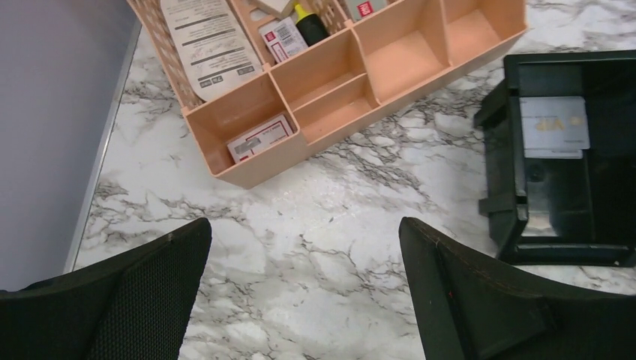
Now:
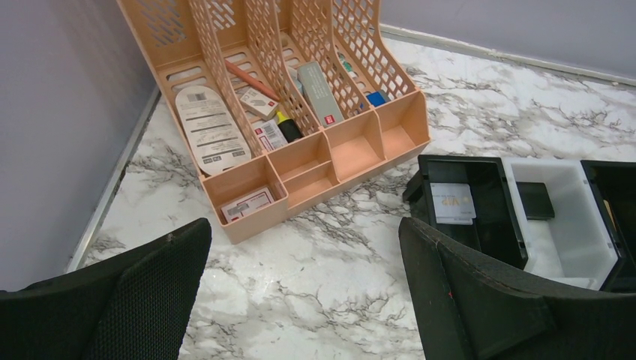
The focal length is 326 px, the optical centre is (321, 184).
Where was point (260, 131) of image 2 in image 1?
[272, 36]
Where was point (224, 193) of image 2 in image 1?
[229, 126]
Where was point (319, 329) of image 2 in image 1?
[351, 293]
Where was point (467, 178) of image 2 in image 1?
[583, 87]
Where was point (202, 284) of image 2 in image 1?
[212, 237]
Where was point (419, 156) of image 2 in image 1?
[506, 57]
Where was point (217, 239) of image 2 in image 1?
[227, 183]
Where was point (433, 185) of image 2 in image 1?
[523, 101]
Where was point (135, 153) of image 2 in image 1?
[127, 78]
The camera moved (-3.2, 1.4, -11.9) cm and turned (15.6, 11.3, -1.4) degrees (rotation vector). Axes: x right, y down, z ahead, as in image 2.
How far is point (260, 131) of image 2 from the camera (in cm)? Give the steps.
Match in image 1: (272, 36)
Lens distortion: small
Without the rotation = (272, 36) rotated by (-15.6, -11.3, 1.4) degrees = (213, 127)
Shift in x = 213 - 260 = -47 px
Pixels from centre = 213 - 321 = -108 px
Depth = (focal length * move right - pixels from centre * move ahead) / shift = (326 * (-3.2) - (-108) * (-11.9)) / (-47) = (-1043.2 - 1285.2) / (-47) = -2328.4 / (-47) = 49.5 cm
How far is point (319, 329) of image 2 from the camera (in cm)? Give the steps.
Match in image 1: (351, 293)
Lens distortion: small
Without the rotation = (351, 293) rotated by (-15.6, -11.3, 1.4) degrees = (281, 405)
Shift in y = 405 - 329 = 76 px
Pixels from centre = 405 - 184 = 221 px
Depth = (focal length * move down - pixels from centre * move ahead) / shift = (326 * 1.4 - 221 * (-11.9)) / 76 = (456.4 - (-2629.9)) / 76 = 3086.3 / 76 = 40.6 cm
